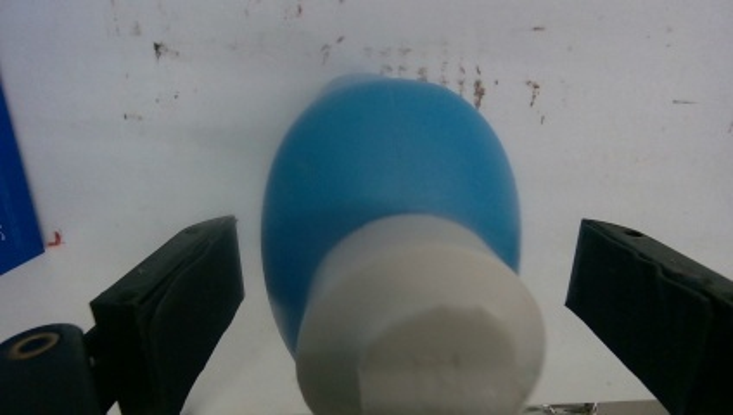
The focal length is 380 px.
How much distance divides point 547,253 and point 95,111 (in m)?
0.293

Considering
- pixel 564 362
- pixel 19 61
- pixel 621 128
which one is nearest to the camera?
pixel 19 61

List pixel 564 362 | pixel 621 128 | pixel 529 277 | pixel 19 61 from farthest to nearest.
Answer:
pixel 564 362 > pixel 529 277 > pixel 621 128 > pixel 19 61

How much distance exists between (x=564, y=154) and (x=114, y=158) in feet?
0.895

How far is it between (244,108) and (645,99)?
0.792ft

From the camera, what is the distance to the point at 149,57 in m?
0.203

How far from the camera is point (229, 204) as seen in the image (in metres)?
0.232

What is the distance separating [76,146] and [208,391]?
187 mm

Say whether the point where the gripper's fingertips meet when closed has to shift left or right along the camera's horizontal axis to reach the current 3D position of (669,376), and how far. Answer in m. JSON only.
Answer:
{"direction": "right", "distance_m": 0.047}

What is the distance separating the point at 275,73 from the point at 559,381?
304mm

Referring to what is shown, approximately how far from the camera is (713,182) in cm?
24.8

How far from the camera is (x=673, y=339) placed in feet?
0.224

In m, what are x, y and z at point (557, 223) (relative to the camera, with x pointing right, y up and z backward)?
(0.128, -0.011, -0.250)

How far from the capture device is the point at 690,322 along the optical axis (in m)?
0.064

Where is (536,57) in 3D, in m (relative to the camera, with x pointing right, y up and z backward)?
(0.099, 0.087, -0.217)

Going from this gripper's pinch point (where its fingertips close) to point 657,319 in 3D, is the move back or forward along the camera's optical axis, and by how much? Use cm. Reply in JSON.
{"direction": "back", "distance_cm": 4.3}

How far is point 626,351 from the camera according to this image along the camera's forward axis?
0.079 meters

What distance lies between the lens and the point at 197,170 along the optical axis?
224 mm

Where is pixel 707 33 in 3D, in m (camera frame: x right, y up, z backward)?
(0.199, 0.102, -0.218)

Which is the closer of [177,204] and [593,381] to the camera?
[177,204]

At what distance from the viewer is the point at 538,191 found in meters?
0.242

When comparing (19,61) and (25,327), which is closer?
(19,61)

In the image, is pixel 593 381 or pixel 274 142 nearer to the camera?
pixel 274 142

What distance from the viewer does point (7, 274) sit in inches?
9.25

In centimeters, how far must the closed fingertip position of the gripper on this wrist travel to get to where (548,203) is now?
17.2

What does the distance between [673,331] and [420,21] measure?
7.45 inches

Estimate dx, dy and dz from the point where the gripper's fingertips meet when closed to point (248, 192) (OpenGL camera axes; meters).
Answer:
(-0.082, 0.017, -0.117)
